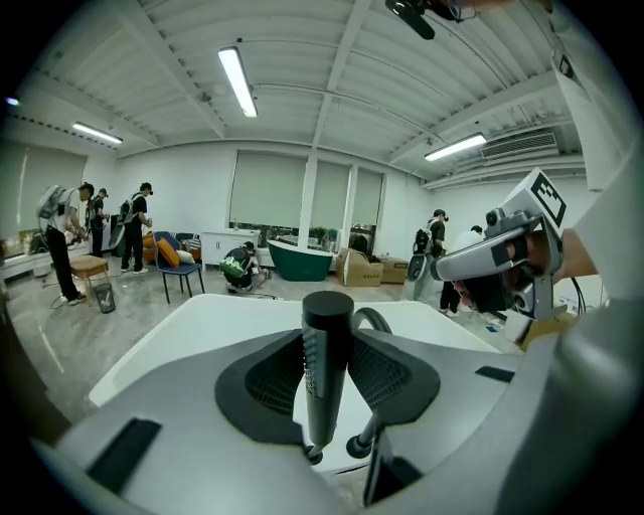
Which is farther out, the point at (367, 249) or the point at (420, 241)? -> The point at (367, 249).
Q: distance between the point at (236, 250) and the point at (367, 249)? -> 9.5 ft.
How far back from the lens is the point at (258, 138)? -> 7.7 ft.
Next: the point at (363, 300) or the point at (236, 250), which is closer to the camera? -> The point at (236, 250).
